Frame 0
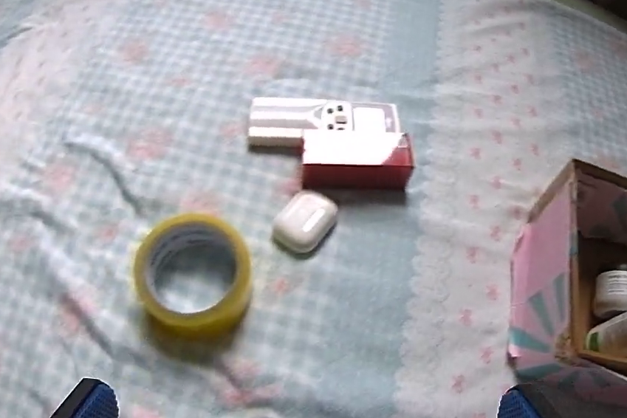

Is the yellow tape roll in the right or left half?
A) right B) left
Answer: B
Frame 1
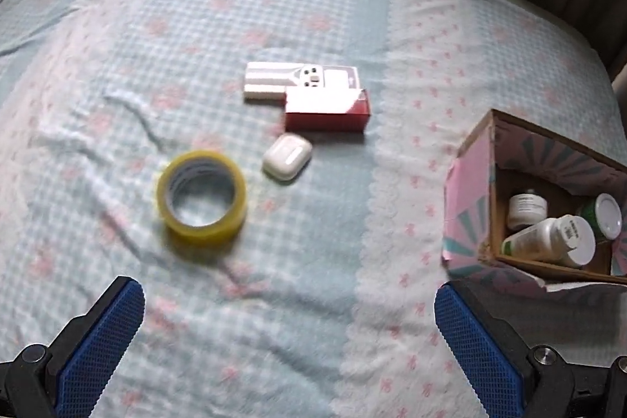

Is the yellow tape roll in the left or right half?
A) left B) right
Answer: A
